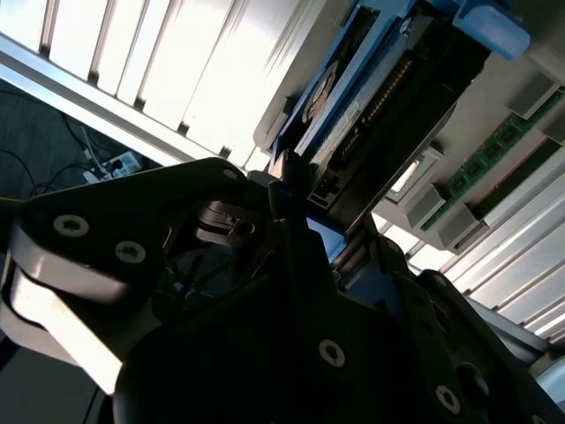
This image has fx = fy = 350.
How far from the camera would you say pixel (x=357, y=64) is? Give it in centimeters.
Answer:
13.2
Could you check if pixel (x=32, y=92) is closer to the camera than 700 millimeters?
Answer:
Yes.
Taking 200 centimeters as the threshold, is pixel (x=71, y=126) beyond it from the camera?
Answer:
No.
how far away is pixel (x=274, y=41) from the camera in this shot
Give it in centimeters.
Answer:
25.4
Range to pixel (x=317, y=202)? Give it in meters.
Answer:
0.133
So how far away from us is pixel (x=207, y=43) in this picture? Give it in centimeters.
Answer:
25.9
